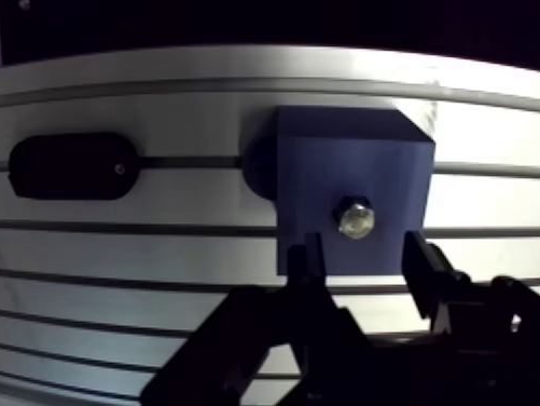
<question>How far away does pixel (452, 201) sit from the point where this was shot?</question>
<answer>Around 26.8 cm.</answer>
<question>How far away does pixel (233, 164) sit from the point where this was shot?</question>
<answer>Around 26.9 cm.</answer>
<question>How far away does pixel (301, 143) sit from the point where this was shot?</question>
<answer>Around 18.4 cm.</answer>
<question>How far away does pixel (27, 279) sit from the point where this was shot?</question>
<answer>Around 31.3 cm.</answer>
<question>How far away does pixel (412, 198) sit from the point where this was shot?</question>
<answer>Around 18.7 cm.</answer>
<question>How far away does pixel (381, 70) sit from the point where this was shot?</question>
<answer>Around 23.4 cm.</answer>
